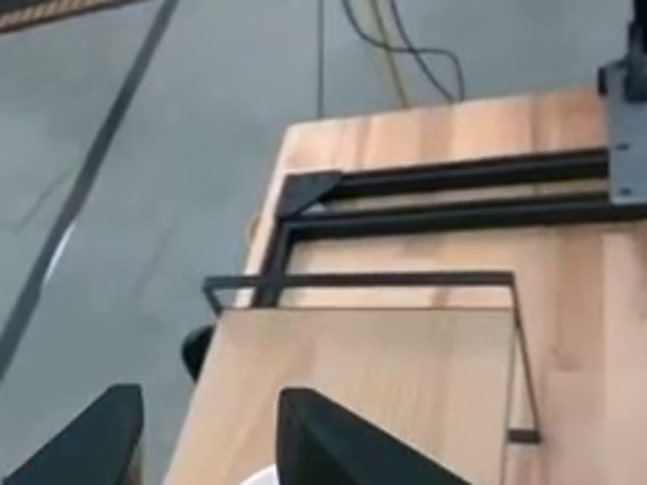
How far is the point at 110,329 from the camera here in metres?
2.04

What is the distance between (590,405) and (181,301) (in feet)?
4.88

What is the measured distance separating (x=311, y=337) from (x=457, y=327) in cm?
9.3

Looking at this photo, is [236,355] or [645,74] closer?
[236,355]

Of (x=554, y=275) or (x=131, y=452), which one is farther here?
(x=554, y=275)

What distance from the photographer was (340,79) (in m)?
2.54

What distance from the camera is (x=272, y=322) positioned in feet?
1.96

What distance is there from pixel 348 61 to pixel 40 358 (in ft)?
4.14

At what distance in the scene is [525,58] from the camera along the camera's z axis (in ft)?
7.74

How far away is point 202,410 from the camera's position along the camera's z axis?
558mm

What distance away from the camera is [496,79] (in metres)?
2.33

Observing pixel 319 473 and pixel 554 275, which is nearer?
pixel 319 473

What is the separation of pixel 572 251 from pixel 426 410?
1.028ft

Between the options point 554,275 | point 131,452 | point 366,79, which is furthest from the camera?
point 366,79

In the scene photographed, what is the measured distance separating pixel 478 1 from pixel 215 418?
227.3 cm

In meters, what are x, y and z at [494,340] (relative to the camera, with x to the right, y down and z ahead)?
(0.100, 0.060, 0.547)

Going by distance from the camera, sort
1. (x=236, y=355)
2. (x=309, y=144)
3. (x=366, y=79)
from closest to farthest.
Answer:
(x=236, y=355), (x=309, y=144), (x=366, y=79)

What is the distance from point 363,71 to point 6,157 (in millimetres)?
1235

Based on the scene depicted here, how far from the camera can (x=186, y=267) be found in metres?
2.14

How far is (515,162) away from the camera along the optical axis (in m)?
0.85

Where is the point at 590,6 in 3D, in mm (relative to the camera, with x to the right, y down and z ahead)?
(680, -620, 2450)

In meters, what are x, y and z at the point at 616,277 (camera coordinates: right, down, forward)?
(0.231, 0.030, 0.752)

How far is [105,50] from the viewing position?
3.12 metres
